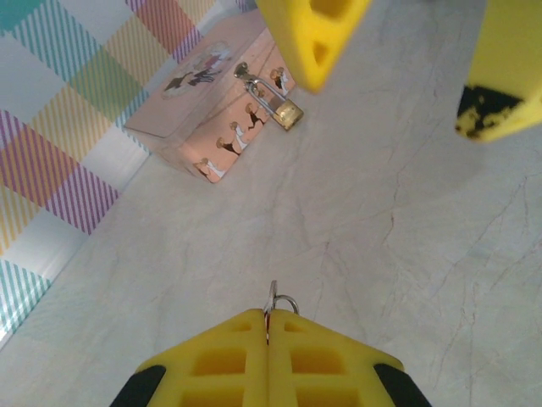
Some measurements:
What is the depth value of pixel x=38, y=13? Give it in cm. Return JSON. Answer: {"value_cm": 48.0}
What is the depth value of pixel x=137, y=354? Give it in cm. Return JSON. Answer: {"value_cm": 32.1}
What is the depth value of pixel x=68, y=235? Give it in cm. Return JSON. Answer: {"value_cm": 53.4}
